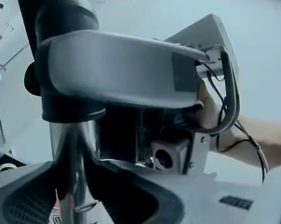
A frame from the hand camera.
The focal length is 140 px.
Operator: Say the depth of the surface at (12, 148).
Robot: 25.5 in or so.
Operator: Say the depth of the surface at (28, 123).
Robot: 27.8 in or so.
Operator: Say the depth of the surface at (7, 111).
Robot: 31.2 in or so.
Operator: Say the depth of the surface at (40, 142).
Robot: 25.4 in or so.
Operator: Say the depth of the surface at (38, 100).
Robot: 30.3 in or so.
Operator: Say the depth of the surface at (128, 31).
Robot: 34.5 in or so.
